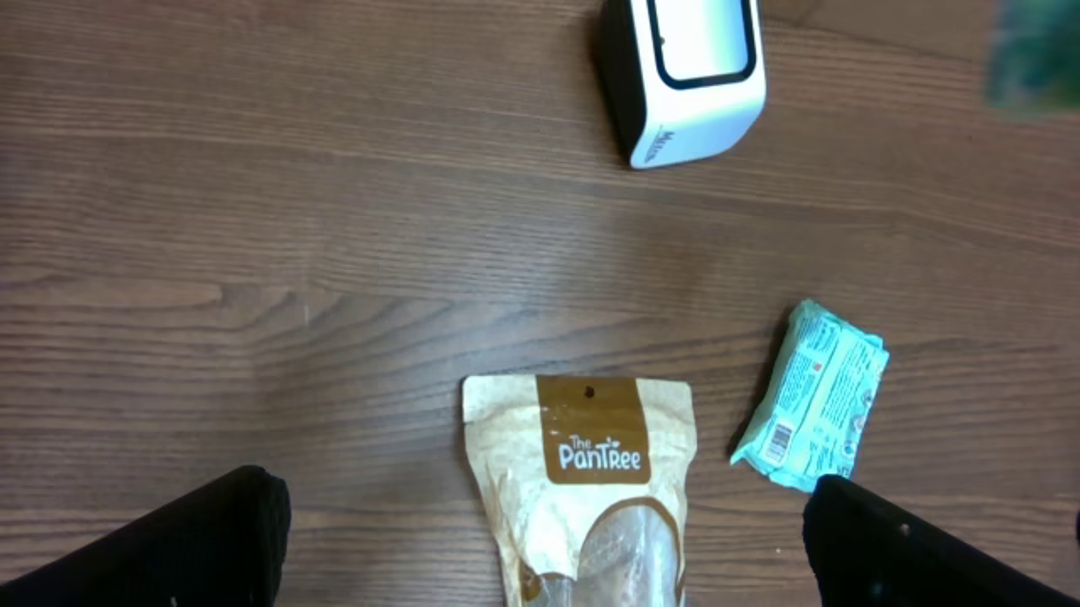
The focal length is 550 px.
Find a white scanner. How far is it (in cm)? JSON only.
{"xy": [680, 59], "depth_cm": 32.9}
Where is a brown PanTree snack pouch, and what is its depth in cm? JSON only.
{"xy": [579, 440], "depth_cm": 31.5}
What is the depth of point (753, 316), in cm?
39.2
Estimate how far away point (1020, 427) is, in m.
0.43
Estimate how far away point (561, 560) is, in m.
0.29
